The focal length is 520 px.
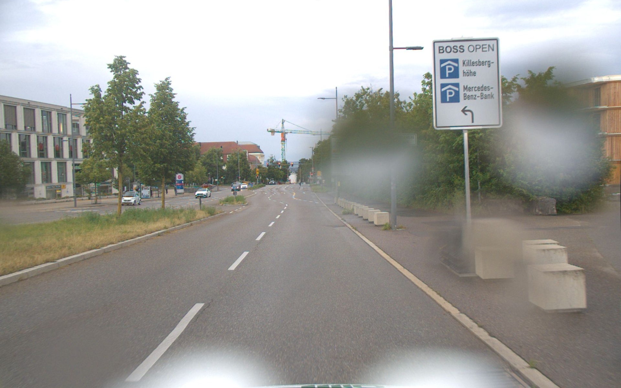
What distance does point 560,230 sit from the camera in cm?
1600

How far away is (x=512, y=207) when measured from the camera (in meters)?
21.8

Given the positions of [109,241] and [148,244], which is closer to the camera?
[109,241]

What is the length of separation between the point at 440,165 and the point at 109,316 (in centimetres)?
2328

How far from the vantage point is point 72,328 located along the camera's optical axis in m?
5.85

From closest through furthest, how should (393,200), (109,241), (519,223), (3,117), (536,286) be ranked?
(536,286) < (109,241) < (519,223) < (393,200) < (3,117)

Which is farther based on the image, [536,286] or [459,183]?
[459,183]

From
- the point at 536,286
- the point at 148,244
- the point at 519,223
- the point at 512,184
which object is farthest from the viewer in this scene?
the point at 512,184

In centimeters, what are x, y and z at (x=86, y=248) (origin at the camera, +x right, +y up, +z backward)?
(-530, -128, -1209)

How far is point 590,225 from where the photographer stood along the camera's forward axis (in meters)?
17.0

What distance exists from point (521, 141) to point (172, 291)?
1872cm

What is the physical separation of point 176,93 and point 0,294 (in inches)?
897

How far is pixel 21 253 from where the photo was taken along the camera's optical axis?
11367 millimetres

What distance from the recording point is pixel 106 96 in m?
22.6

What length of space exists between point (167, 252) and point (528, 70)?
21240 millimetres

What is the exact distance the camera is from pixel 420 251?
12718 millimetres

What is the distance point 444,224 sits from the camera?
19.8m

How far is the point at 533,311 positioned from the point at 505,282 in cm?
195

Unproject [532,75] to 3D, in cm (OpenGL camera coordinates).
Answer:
(1093, 554, -2633)

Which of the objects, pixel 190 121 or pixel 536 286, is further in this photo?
pixel 190 121

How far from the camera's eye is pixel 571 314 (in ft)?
20.3

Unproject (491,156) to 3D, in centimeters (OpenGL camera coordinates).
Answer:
(793, 146, -2356)

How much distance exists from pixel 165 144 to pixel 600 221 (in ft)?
68.8
